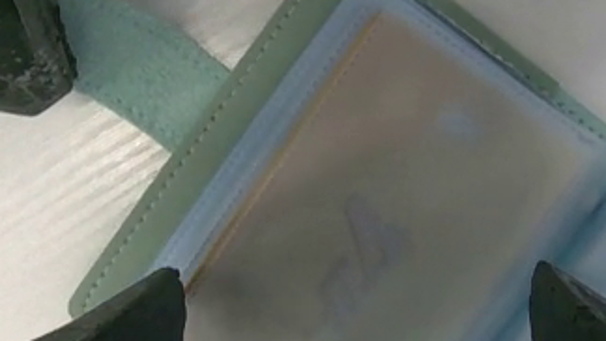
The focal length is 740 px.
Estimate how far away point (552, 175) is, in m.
0.156
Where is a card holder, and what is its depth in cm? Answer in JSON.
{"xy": [360, 210], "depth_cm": 15.4}
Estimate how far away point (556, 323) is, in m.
0.132
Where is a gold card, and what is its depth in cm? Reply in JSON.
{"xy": [418, 182], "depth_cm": 15.4}
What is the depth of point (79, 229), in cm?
16.0
